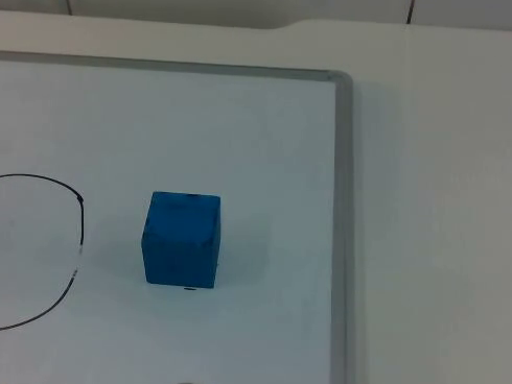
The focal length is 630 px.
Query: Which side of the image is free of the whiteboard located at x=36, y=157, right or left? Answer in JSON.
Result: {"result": "right"}
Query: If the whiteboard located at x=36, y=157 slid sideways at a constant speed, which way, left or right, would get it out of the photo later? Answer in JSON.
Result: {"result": "right"}
